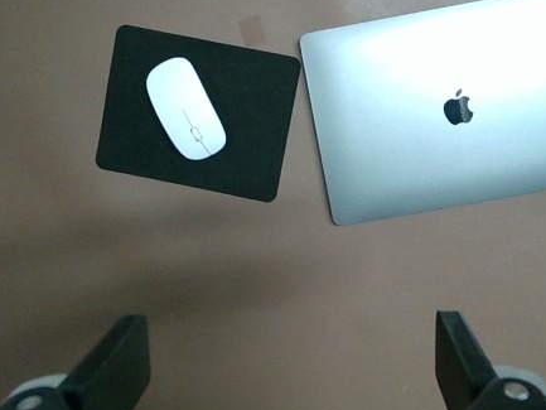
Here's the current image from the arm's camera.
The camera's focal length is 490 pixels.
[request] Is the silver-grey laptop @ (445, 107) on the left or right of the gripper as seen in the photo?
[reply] right
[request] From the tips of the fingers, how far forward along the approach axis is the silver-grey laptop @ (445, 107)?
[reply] 36.6 centimetres
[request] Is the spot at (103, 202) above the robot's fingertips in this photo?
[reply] yes
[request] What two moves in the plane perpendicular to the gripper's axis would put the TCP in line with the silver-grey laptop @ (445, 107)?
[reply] right 13.8 centimetres, up 6.4 centimetres
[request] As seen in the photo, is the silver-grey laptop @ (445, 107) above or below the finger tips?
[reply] above
